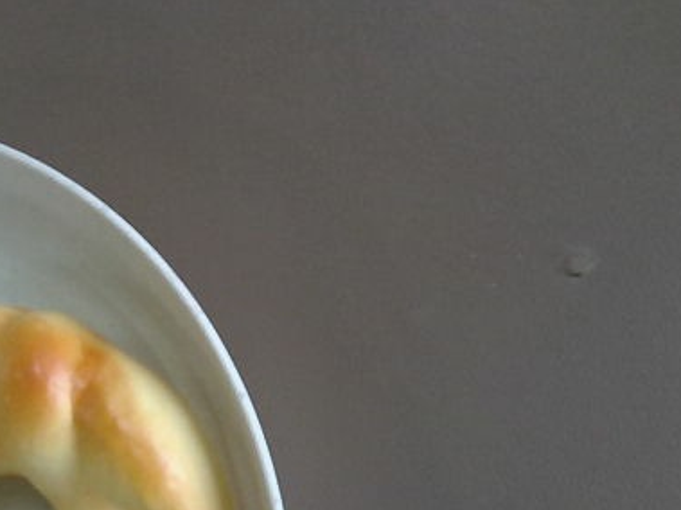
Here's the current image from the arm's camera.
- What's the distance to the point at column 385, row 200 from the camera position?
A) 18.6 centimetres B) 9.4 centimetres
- A) 18.6 centimetres
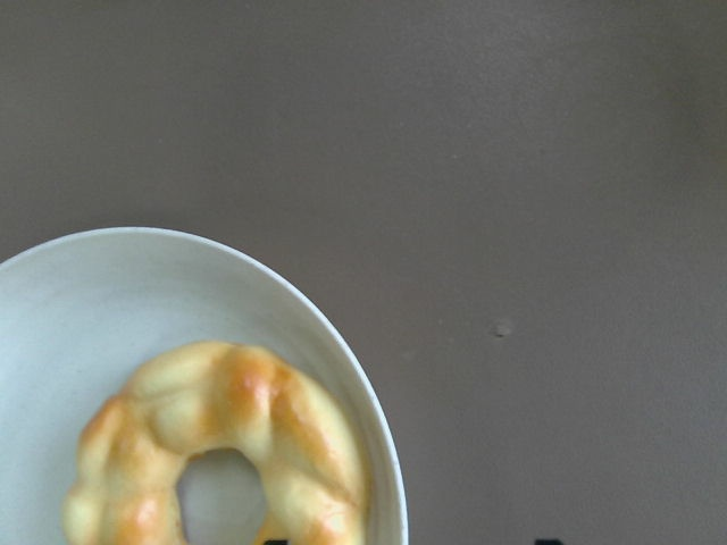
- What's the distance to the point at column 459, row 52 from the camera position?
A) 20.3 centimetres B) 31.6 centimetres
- A) 20.3 centimetres
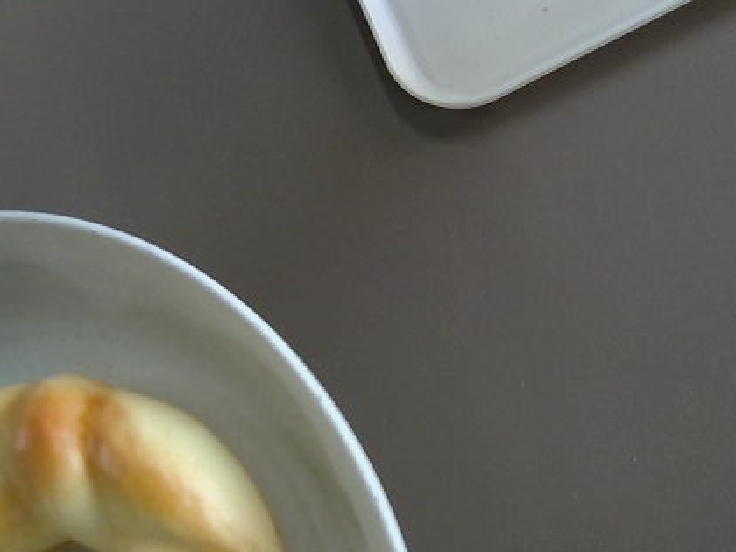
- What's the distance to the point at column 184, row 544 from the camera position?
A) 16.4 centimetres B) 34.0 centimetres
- A) 16.4 centimetres
